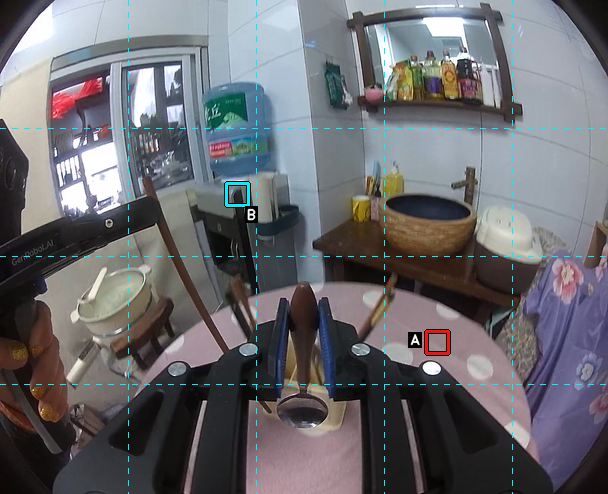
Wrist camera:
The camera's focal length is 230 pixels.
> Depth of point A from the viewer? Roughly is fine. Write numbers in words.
Sixteen inches.
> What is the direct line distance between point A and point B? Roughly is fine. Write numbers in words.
Thirty inches.
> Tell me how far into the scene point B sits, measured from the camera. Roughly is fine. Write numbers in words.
Thirty-two inches.
